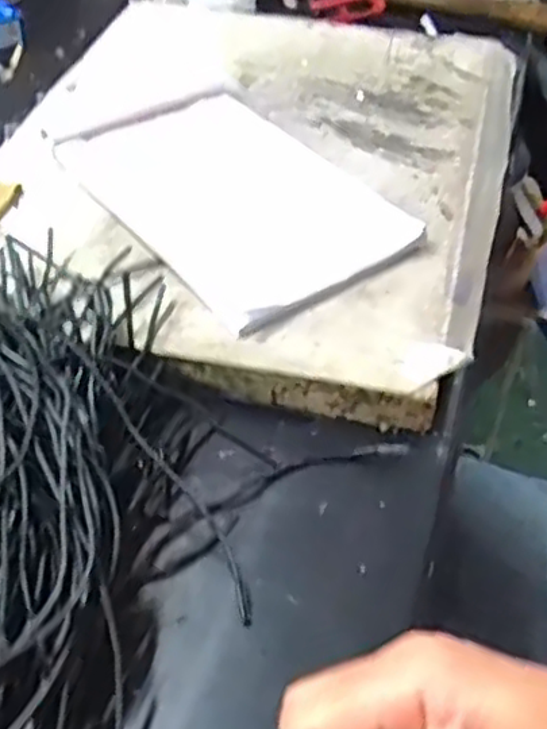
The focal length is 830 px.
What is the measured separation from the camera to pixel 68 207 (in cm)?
49.2

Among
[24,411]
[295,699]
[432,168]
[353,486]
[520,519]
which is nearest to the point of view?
[295,699]

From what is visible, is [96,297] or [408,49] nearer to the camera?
[96,297]

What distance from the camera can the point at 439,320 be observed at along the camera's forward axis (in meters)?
0.429

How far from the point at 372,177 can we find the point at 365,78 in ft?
0.411

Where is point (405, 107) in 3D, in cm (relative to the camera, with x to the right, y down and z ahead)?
(9.1, -17.7, 58.3)

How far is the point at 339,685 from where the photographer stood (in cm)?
23.3

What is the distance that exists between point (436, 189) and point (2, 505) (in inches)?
12.98

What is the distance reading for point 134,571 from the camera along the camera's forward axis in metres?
0.344

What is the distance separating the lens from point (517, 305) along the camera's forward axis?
64.6 cm

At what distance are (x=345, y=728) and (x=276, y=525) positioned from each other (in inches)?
5.77

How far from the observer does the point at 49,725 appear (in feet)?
0.943

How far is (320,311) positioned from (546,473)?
988mm

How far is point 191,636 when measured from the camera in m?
0.328

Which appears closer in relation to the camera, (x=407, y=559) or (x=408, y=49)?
(x=407, y=559)

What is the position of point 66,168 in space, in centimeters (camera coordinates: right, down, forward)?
(-12.6, -12.0, 51.6)

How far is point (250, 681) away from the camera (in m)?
0.306

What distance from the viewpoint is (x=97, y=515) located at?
325 mm

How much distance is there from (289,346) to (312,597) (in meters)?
0.127

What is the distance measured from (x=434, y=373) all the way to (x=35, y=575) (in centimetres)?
20.6

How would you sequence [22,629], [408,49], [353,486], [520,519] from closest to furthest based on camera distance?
[22,629], [353,486], [520,519], [408,49]

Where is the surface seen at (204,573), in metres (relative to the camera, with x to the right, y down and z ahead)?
(-0.029, 0.088, 0.347)

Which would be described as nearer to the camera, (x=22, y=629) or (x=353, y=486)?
(x=22, y=629)
